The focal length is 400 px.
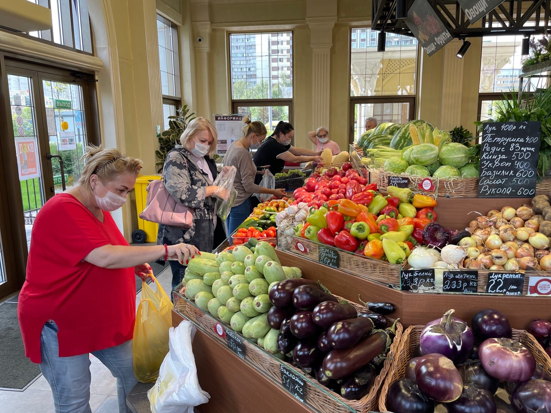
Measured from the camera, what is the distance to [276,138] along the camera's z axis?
5.21 meters

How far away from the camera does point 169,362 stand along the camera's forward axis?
149cm

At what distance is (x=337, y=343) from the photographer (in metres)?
1.11

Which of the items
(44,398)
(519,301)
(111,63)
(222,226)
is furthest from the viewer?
(111,63)

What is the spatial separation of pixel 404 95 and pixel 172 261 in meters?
7.63

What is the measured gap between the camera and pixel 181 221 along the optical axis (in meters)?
2.66

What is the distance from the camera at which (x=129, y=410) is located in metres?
2.07

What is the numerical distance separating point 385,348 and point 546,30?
19.4ft

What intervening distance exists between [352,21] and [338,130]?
228 centimetres

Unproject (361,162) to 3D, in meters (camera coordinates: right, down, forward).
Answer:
(0.67, -0.34, 3.13)

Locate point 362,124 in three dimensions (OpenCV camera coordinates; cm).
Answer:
(199, -188, 921)

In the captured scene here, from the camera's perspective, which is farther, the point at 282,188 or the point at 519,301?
the point at 282,188

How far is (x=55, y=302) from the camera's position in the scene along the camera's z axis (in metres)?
1.67

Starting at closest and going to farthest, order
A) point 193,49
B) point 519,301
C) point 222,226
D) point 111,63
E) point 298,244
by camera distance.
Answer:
point 519,301 → point 298,244 → point 222,226 → point 111,63 → point 193,49

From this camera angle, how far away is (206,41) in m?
8.90

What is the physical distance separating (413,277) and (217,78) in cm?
860

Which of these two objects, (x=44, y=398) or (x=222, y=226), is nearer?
(x=44, y=398)

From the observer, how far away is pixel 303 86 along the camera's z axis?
903 cm

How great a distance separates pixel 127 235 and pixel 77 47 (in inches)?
105

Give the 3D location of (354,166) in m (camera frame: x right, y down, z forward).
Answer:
(0.75, -0.38, 3.84)

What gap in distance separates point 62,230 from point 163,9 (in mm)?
7343

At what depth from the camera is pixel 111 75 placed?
5565mm
